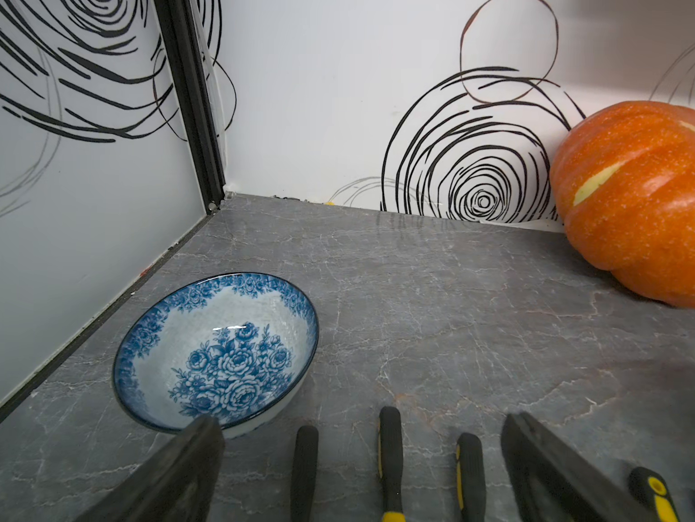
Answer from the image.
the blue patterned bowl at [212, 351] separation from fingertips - 174 millimeters
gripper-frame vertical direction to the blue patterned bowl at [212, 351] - down
